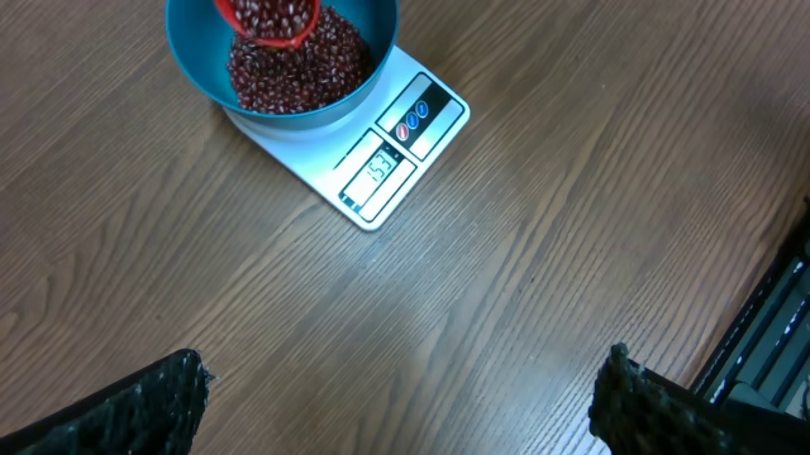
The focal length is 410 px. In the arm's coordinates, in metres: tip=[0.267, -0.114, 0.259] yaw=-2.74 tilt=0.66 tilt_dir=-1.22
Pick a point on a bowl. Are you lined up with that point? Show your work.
Bowl: at (200, 32)
Where the gripper would land, going straight down: (393, 329)
Offset right in the image: about -0.155 m
Offset up in the image: about 0.229 m
Image right, in the arm's axes = (cos(yaw), sin(yaw)) = (cos(-2.74), sin(-2.74)) = (-0.920, -0.391)
Image up, in the arm's axes = (-sin(yaw), cos(yaw)) = (0.391, -0.920)
Move = offset right * image right + offset up * image up = -0.155 * (-0.920, -0.391) + 0.229 * (0.391, -0.920) = (0.232, -0.150) m
New position = tip + move = (0.267, -0.114) + (0.232, -0.150) = (0.499, -0.264) m
Distance to move = sqrt(0.232^2 + (-0.150)^2) = 0.276 m
Lined up (within 0.02 m)? 0.276 >= 0.02, so no
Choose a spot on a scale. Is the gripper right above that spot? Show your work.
Scale: at (363, 157)
Where the gripper would land, going straight down: (393, 329)
Offset right in the image: about -0.028 m
Offset up in the image: about 0.149 m
Image right, in the arm's axes = (cos(yaw), sin(yaw)) = (cos(-2.74), sin(-2.74)) = (-0.920, -0.391)
Image up, in the arm's axes = (-sin(yaw), cos(yaw)) = (0.391, -0.920)
Move = offset right * image right + offset up * image up = -0.028 * (-0.920, -0.391) + 0.149 * (0.391, -0.920) = (0.084, -0.126) m
New position = tip + move = (0.267, -0.114) + (0.084, -0.126) = (0.351, -0.240) m
Distance to move = sqrt(0.084^2 + (-0.126)^2) = 0.151 m
Lined up (within 0.02 m)? 0.151 >= 0.02, so no
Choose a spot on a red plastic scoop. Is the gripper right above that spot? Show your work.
Red plastic scoop: at (276, 23)
Where the gripper would land, going straight down: (393, 329)
Offset right in the image: about -0.078 m
Offset up in the image: about 0.194 m
Image right, in the arm's axes = (cos(yaw), sin(yaw)) = (cos(-2.74), sin(-2.74)) = (-0.920, -0.391)
Image up, in the arm's axes = (-sin(yaw), cos(yaw)) = (0.391, -0.920)
Move = offset right * image right + offset up * image up = -0.078 * (-0.920, -0.391) + 0.194 * (0.391, -0.920) = (0.148, -0.148) m
New position = tip + move = (0.267, -0.114) + (0.148, -0.148) = (0.415, -0.262) m
Distance to move = sqrt(0.148^2 + (-0.148)^2) = 0.209 m
Lined up (within 0.02 m)? 0.209 >= 0.02, so no
